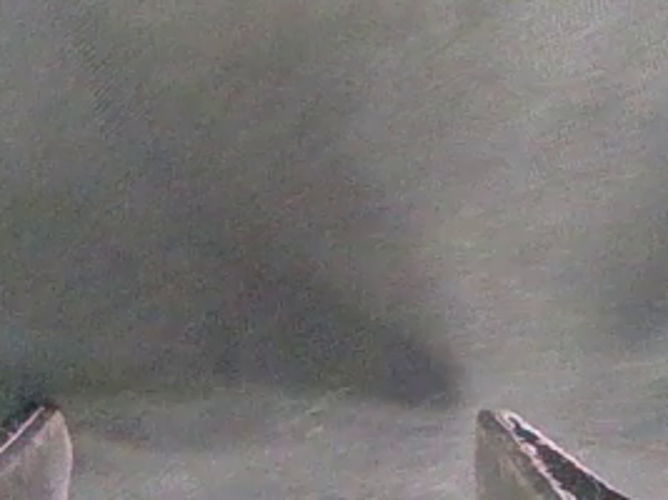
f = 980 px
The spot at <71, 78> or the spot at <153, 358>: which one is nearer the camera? The spot at <71, 78> is closer.
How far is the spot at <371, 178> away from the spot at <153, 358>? Best guess: 4.4 centimetres.
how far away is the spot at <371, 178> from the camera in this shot Somewhere near 14.1 centimetres.
